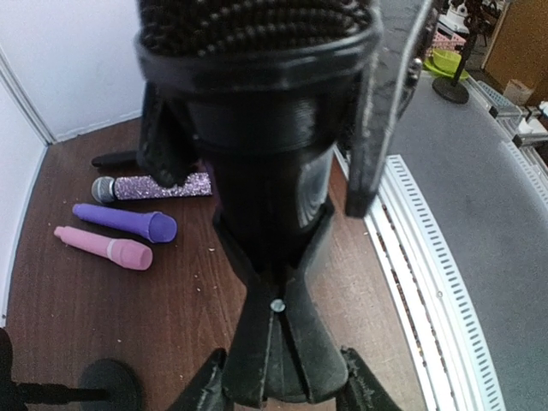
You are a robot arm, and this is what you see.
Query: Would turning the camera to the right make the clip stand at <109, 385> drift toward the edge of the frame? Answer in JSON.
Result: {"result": "yes"}
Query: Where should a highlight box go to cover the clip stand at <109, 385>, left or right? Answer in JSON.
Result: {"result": "left"}
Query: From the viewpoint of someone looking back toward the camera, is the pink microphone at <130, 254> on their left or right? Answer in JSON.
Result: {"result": "right"}
